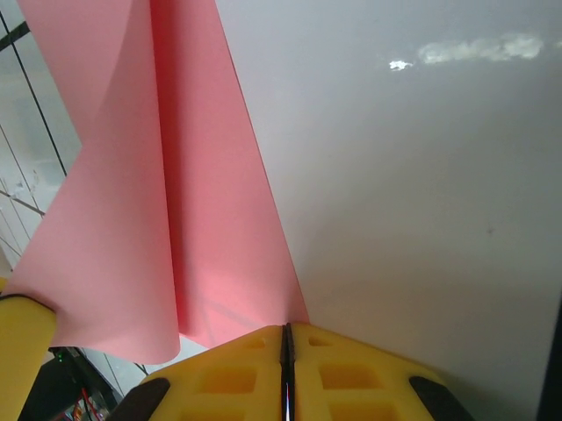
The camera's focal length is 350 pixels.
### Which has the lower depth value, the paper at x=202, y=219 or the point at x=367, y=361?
Should be the point at x=367, y=361.

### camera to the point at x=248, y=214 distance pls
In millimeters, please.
Around 85 millimeters.

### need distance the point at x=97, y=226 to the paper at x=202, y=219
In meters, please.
The distance is about 0.028 meters.

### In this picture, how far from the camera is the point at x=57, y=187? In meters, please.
Roughly 0.195 meters from the viewpoint.

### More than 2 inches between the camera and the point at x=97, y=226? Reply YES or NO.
YES

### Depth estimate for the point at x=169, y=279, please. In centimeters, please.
Looks like 11.7 centimeters.

